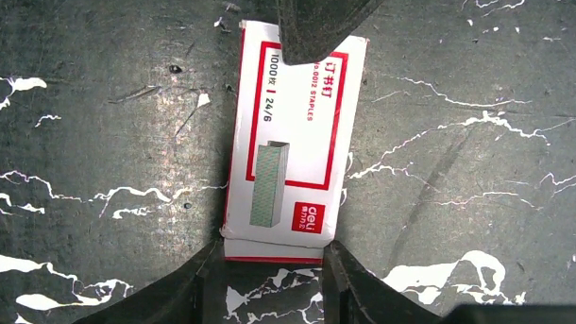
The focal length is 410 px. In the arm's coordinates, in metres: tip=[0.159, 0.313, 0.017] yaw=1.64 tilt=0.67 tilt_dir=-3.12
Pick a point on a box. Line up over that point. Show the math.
Box: at (298, 100)
Going straight down, the gripper lands at: (273, 248)
Error right in the image ≈ 0.009 m
Error up in the image ≈ 0.052 m
Image right, in the arm's axes = (cos(yaw), sin(yaw)) = (cos(1.64), sin(1.64)) = (-0.069, 0.998)
Image up, in the arm's axes = (-sin(yaw), cos(yaw)) = (-0.998, -0.069)
Move = error right × image right + error up × image up = 0.009 × (-0.069, 0.998) + 0.052 × (-0.998, -0.069) = (-0.053, 0.005) m
Target = tip + move = (0.159, 0.313) + (-0.053, 0.005) = (0.106, 0.318) m
Length of the move = √((-0.053)² + 0.005²) = 0.053 m
Already lined up (within 0.02 m)? 0.053 ≥ 0.02, so no
